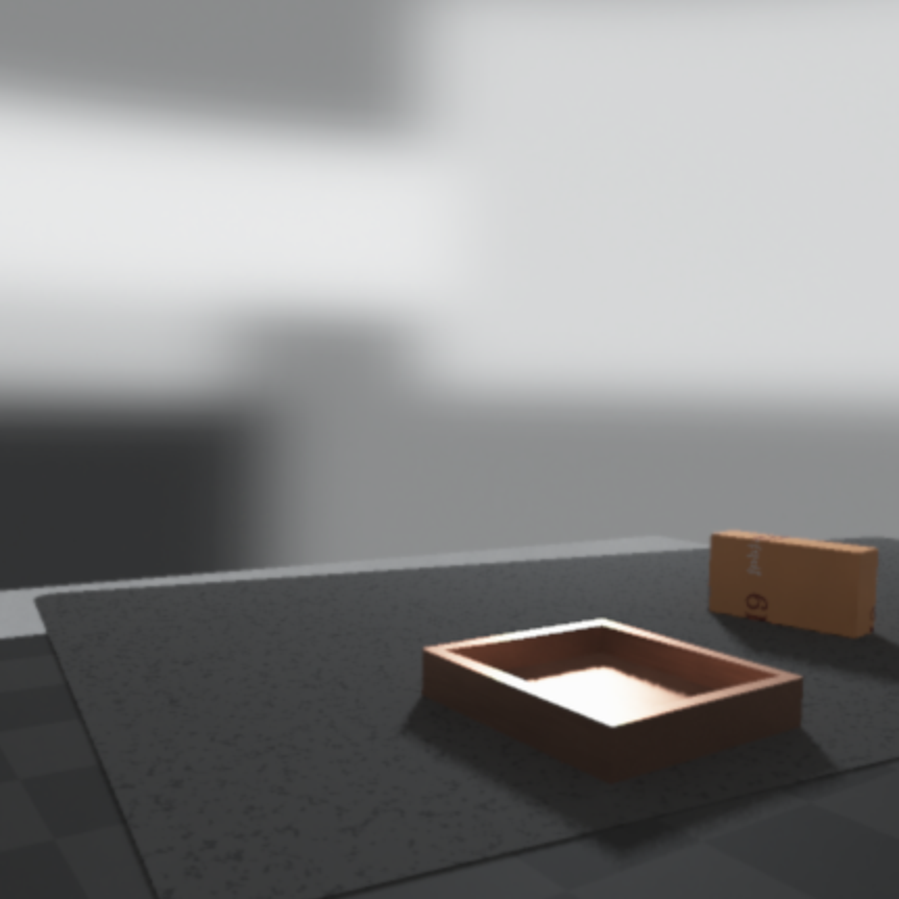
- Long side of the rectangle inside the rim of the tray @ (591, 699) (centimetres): 9.0 centimeters
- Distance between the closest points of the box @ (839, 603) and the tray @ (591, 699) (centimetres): 12.3 centimeters
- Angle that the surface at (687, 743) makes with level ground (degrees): 90 deg
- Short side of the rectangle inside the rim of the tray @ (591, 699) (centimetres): 8.0 centimeters
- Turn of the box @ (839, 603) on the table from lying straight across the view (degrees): 46 deg
